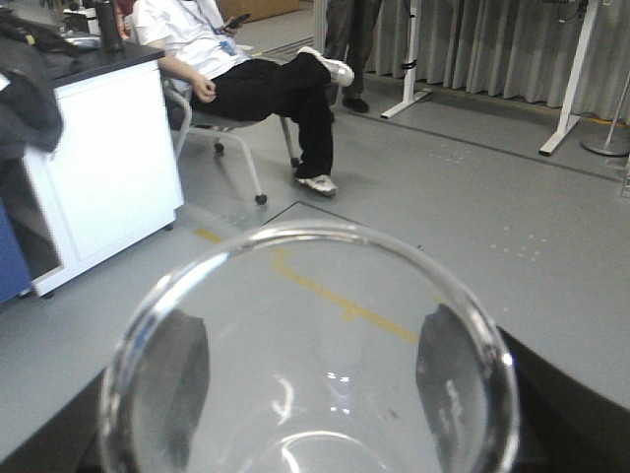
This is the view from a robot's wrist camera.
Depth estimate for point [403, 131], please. about 3.10 metres
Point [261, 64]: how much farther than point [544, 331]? about 0.62 metres
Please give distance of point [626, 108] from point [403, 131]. about 1.38 metres
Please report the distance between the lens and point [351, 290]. about 0.11 metres
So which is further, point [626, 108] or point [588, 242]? point [626, 108]
